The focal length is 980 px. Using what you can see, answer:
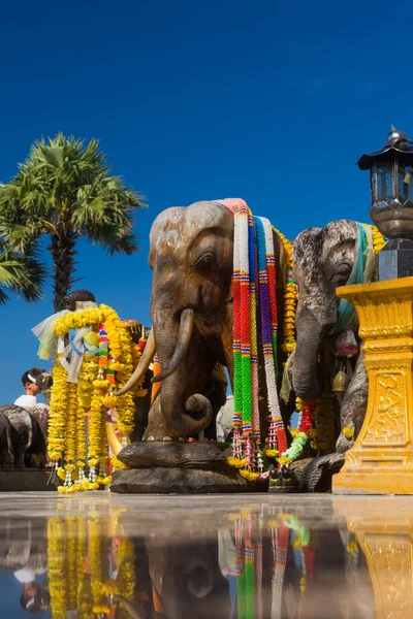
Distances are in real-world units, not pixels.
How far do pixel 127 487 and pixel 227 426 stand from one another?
24.0 feet

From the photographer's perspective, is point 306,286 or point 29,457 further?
point 29,457

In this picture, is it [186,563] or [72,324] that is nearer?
[186,563]

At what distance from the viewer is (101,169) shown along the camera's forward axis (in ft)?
84.8

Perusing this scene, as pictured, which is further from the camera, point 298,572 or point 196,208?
point 196,208

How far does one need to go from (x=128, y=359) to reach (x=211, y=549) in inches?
391

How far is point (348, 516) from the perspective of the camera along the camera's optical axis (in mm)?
3639

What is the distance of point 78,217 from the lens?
974 inches

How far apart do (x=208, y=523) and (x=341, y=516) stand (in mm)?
597

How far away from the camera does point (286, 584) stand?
5.77ft

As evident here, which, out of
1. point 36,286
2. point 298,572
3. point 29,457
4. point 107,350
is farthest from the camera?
point 36,286

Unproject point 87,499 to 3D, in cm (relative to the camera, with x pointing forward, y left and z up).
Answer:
(666, 81, -129)

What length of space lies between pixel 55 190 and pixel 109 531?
2227 cm

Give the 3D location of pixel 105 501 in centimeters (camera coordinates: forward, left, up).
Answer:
(597, 61, -117)

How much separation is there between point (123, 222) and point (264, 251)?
1655 cm

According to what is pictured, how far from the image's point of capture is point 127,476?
29.7 feet

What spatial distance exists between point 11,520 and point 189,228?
588 cm

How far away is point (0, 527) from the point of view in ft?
10.7

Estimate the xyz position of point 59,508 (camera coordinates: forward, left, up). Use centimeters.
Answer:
(496, 74, -100)

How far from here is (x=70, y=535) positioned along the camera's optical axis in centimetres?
282

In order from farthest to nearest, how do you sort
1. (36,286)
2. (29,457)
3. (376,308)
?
(36,286) > (29,457) > (376,308)

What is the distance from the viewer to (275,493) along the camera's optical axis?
8.18 meters

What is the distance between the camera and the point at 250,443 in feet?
30.0
